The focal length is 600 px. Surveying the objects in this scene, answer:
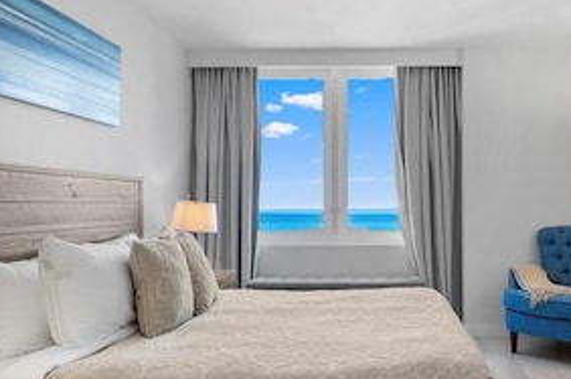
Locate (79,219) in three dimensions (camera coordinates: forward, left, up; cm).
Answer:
(339, 110, -17)

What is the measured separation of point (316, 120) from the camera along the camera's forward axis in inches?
224

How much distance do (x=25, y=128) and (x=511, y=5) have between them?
123 inches

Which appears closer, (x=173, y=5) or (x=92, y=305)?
(x=92, y=305)

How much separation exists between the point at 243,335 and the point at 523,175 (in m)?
3.53

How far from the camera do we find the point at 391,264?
5444mm

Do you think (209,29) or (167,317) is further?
(209,29)

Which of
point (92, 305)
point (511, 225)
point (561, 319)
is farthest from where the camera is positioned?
point (511, 225)

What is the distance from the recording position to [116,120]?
3.95m

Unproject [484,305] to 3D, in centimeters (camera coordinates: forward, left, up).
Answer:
(517, -177, -103)

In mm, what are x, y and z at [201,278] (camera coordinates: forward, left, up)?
(3277, 439, -484)

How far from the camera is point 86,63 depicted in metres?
3.53

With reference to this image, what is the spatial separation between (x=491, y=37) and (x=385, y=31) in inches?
35.4

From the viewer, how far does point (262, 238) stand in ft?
18.6

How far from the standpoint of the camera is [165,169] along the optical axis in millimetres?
4936

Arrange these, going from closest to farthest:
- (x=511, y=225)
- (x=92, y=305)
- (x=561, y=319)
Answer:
(x=92, y=305)
(x=561, y=319)
(x=511, y=225)

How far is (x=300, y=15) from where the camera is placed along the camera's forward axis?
14.4 feet

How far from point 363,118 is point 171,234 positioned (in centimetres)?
265

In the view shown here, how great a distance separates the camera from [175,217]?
4.49 metres

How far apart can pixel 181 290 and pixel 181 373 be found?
0.75 meters

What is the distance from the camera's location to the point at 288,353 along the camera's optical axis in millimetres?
2250

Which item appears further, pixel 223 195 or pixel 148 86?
pixel 223 195

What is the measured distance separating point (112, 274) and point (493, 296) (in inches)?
144
